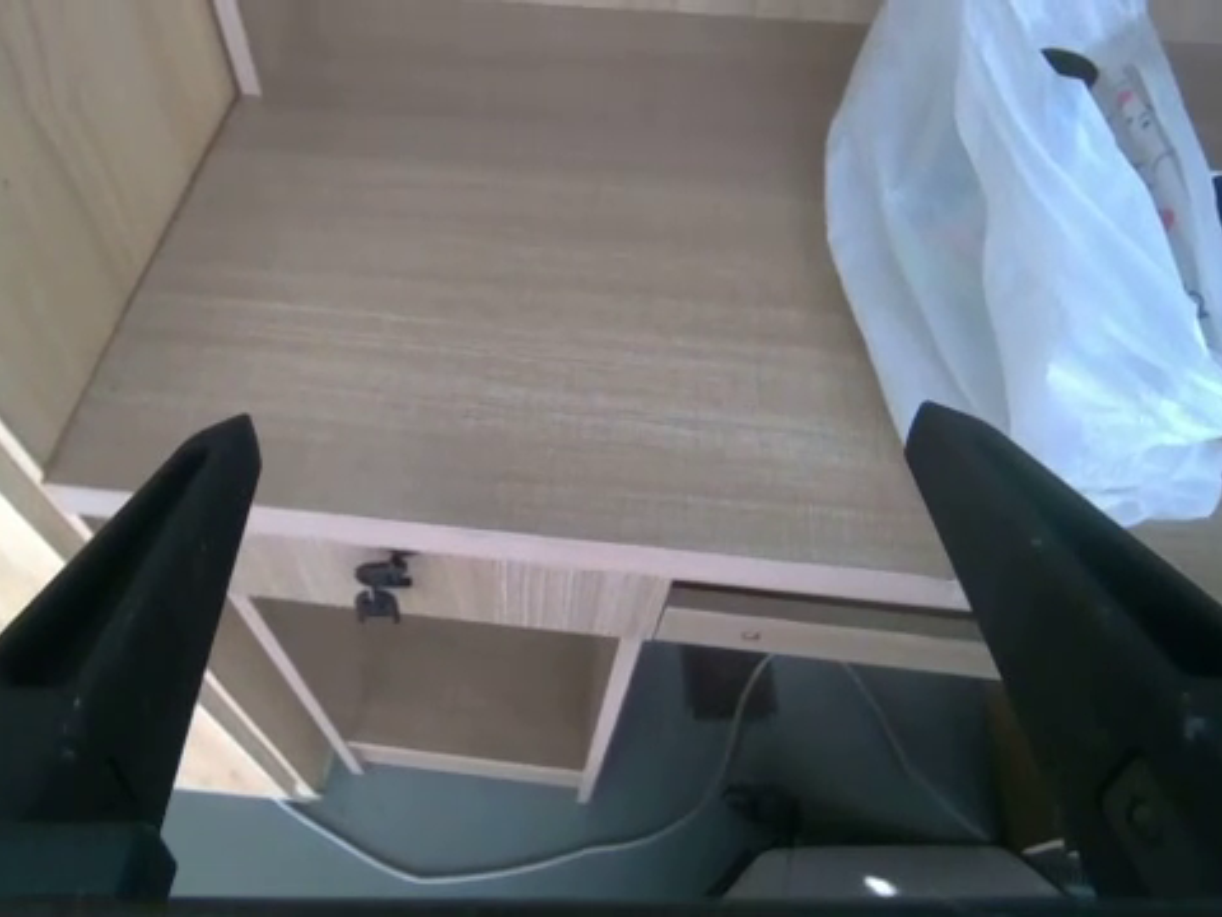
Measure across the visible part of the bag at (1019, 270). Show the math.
Real size ≈ 17.4 cm
Endpoints: (864, 341), (1213, 184)
Size in the image = √((1213 - 864)² + (341 - 184)²) = 383 px
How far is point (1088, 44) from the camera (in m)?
0.48
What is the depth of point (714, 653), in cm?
109.0
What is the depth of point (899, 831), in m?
0.97
